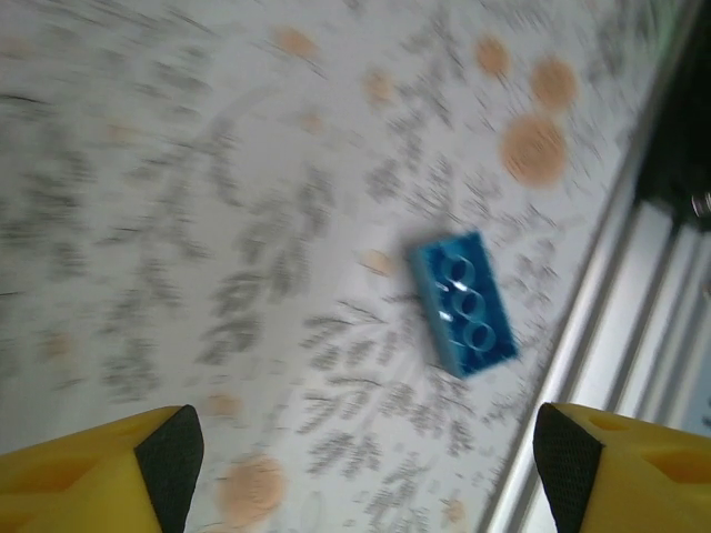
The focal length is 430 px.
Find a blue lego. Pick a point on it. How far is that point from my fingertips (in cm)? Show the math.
Where the fingertips would meet: pixel (367, 425), depth: about 9.4 cm
Blue lego: pixel (456, 280), depth: about 19.9 cm
Ahead = object depth - fingertip depth = 19.9 - 9.4 = 10.5 cm
Right of the fingertips: about 4.3 cm
Down from the fingertips: about -2.8 cm
Total distance = sqrt(ahead^2 + right^2 + down^2) = sqrt(10.5^2 + 4.3^2 + (-2.8)^2) = 11.7 cm
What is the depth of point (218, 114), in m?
0.20
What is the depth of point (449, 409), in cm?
21.8
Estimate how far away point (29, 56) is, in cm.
18.9
